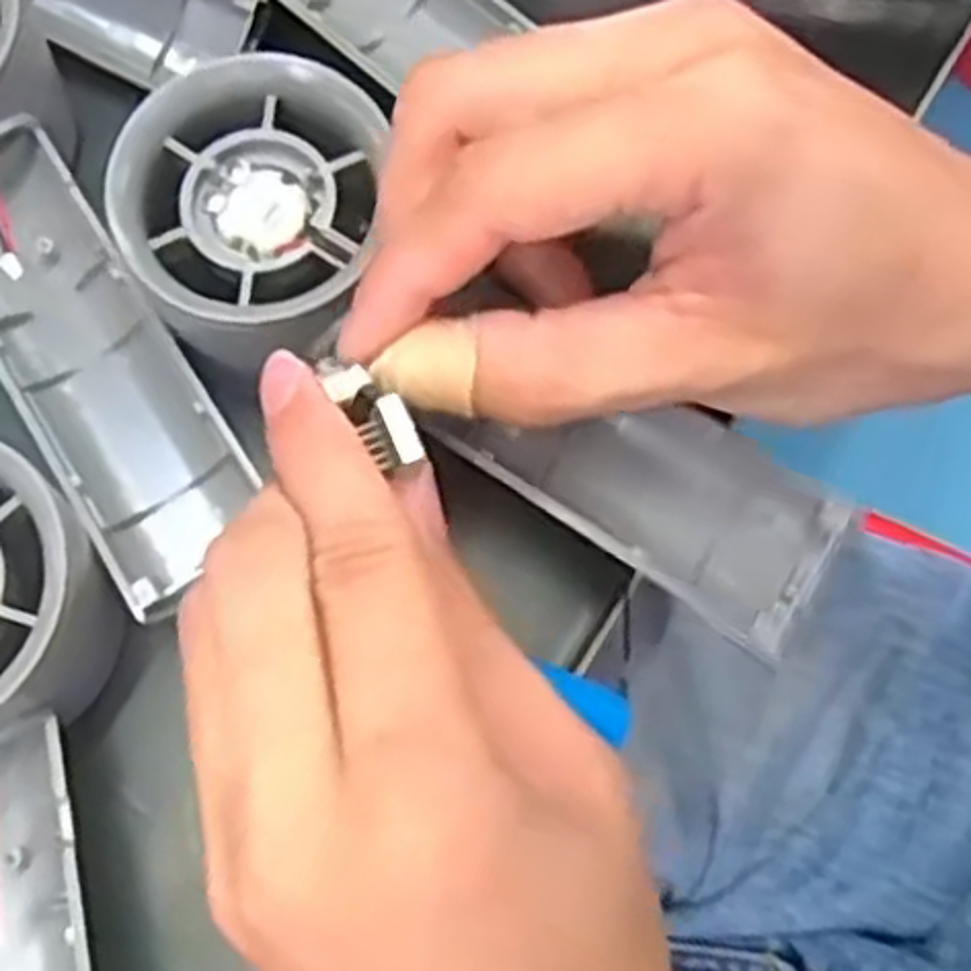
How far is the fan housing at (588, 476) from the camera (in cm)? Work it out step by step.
Edges: (143, 102), (774, 652)
Real size ≈ 16.7 cm
Size in pixels = √((774 - 143)² + (652 - 102)²) = 837 px
Focal length ≈ 1300 px
Distance = focal length × real size / size in pixels = 1300 × 16.7 / 837 = 25.9 cm
